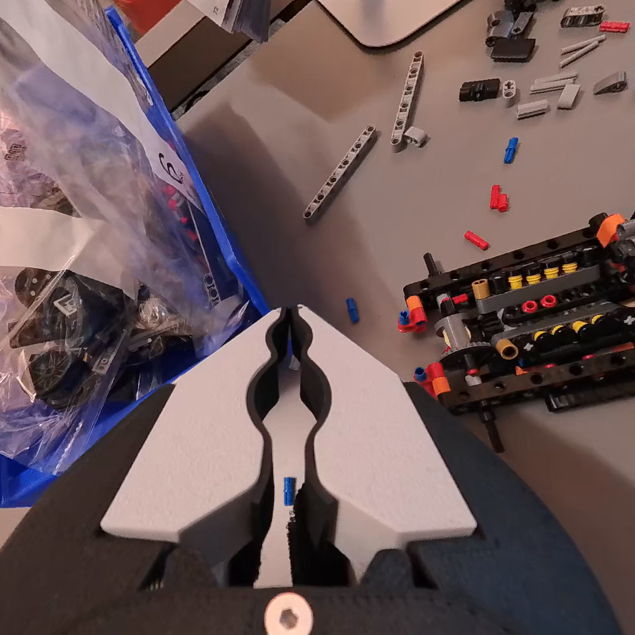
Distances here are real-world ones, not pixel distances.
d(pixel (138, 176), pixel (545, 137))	9.6 inches.
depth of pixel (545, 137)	10.5 inches.
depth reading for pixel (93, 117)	6.2 inches.
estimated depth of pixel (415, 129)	11.5 inches.
